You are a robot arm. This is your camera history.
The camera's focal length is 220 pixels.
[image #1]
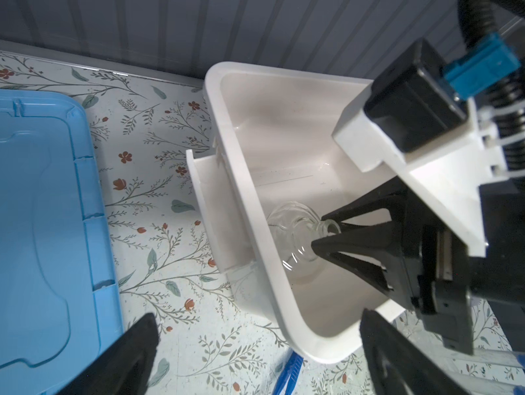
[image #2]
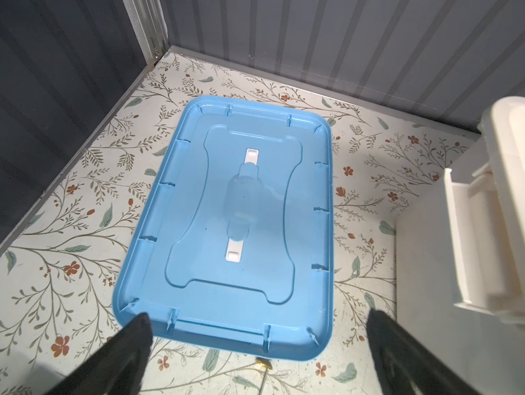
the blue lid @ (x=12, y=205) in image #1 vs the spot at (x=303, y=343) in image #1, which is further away The blue lid @ (x=12, y=205) in image #1 is the farther one.
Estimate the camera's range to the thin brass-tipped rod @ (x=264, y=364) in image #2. 23.2 centimetres or so.
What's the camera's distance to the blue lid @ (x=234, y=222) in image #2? I'd say 29.7 centimetres.
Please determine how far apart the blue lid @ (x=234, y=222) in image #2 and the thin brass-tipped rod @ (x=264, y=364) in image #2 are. Estimated: 15.2 centimetres.
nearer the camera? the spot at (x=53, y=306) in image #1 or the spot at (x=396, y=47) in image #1 The spot at (x=53, y=306) in image #1 is in front.
